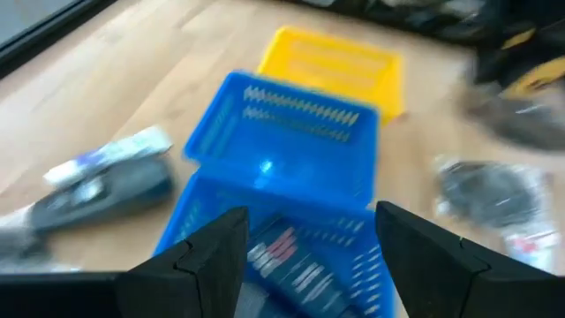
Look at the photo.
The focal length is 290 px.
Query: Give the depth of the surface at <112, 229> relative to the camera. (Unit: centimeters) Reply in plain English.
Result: Looking through the camera, the surface at <112, 229> is about 23.7 cm away.
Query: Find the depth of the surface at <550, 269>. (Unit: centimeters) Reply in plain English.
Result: Looking through the camera, the surface at <550, 269> is about 26.0 cm away.
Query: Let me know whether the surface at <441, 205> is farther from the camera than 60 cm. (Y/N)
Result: N
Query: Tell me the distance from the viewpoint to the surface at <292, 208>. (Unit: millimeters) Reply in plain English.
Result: The surface at <292, 208> is at a depth of 222 mm.
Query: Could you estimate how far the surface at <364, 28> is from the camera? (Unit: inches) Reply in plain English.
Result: In camera coordinates, the surface at <364, 28> has a depth of 19.2 in.
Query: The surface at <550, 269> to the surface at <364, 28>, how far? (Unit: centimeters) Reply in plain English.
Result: The 3D distance between the surface at <550, 269> and the surface at <364, 28> comes to 41.3 cm.
